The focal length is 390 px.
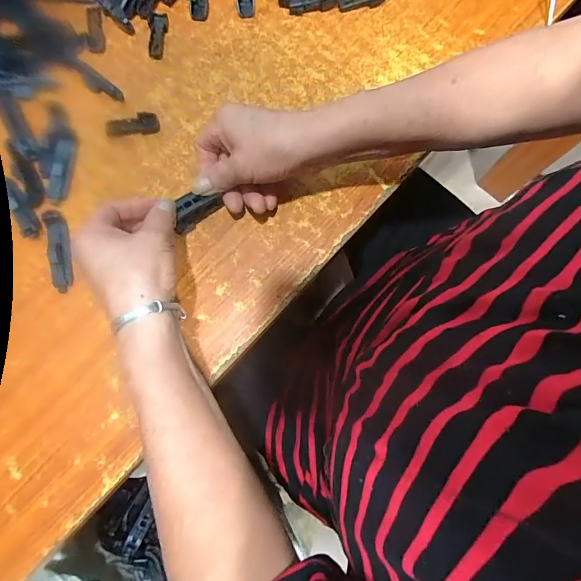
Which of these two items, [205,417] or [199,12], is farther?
[199,12]

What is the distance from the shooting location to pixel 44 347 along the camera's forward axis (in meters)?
0.358

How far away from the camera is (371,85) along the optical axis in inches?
16.16

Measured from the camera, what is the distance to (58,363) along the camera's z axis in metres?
0.355

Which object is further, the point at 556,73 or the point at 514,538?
the point at 556,73

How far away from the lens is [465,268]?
0.239 metres

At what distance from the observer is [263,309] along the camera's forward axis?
361 mm

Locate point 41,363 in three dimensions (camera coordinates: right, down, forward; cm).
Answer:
(-22.6, 6.6, 35.5)

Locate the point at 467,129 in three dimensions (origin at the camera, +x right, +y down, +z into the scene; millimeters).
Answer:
(129, -118, 286)

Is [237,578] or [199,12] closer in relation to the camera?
[237,578]

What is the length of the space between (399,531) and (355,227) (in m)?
0.266

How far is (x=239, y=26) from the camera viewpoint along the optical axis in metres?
0.419

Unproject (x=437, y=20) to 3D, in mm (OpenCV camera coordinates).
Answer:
(159, -291, 423)

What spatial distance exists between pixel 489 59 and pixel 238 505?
1.111ft

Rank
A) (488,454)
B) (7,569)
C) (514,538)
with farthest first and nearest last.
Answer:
(7,569)
(488,454)
(514,538)

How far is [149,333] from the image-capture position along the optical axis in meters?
0.260

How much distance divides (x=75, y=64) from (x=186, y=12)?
130 millimetres

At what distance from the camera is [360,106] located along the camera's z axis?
0.288m

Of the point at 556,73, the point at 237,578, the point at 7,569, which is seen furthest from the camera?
the point at 7,569

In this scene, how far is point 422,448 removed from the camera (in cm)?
17.5

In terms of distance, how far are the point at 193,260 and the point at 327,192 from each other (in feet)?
0.473

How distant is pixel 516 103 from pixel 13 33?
490 millimetres

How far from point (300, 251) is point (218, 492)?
8.45 inches
